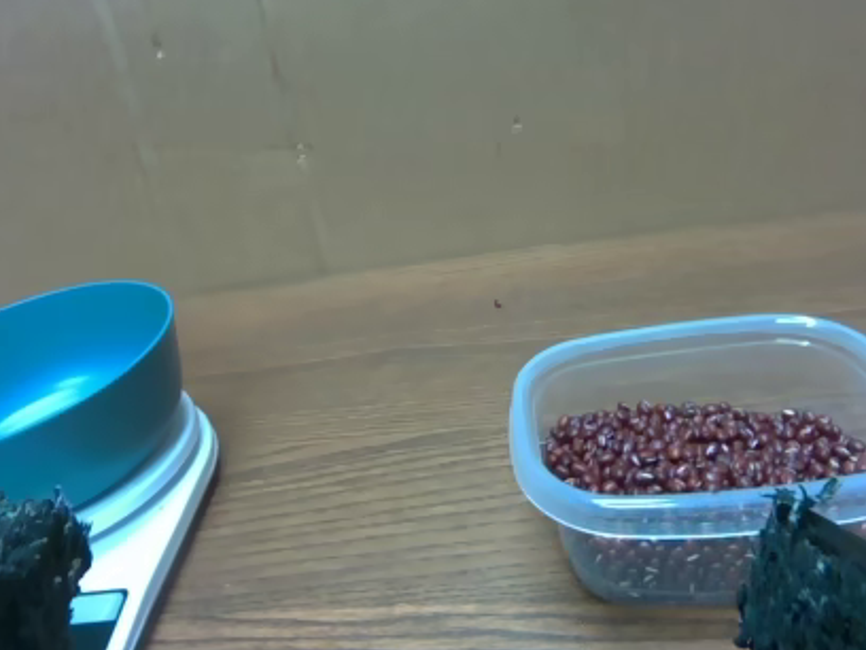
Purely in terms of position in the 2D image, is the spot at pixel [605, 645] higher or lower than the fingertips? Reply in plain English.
The spot at pixel [605, 645] is lower in the 2D image.
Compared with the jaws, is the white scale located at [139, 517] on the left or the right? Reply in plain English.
Left, judging by the image.
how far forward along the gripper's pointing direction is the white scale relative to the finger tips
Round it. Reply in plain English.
20 cm along the approach axis.
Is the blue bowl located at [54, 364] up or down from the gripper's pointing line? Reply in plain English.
For pointing at the blue bowl located at [54, 364], the required vertical shift in the tool frame is down.
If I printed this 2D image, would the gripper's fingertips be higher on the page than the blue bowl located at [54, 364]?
No.
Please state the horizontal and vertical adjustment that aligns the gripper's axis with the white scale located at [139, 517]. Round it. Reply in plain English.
Move 15 cm to the left and 18 cm down.
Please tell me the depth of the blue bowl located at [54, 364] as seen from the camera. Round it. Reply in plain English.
43 cm from the camera.
